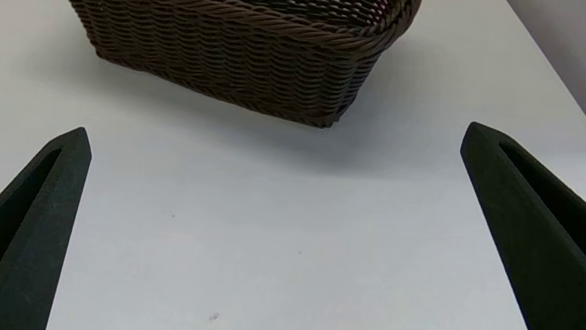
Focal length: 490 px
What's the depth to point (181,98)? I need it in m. 0.404 m.
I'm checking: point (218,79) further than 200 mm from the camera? Yes.
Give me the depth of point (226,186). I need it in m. 0.339 m.
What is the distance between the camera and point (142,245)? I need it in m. 0.297 m.
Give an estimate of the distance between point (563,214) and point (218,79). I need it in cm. 31.6 cm.
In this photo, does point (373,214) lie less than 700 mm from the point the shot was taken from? Yes.
